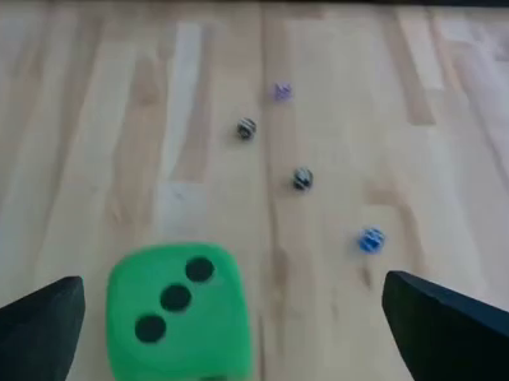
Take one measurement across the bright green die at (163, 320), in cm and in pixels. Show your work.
Physical span ≈ 7.5 cm
Endpoints: (107, 325), (246, 315)
Span in pixels = √((246 - 107)² + (325 - 315)²) = 139 px
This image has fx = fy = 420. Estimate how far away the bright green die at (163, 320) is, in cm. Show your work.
Distance = focal length × physical span / span in pixels = 420 × 7.5 / 139 = 22.7 cm
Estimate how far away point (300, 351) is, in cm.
29.3
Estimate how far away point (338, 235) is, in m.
0.34
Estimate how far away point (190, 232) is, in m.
0.34
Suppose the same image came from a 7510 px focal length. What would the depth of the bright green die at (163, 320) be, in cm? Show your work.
Distance = focal length × physical span / span in pixels = 7510 × 7.5 / 139 = 405.2 cm
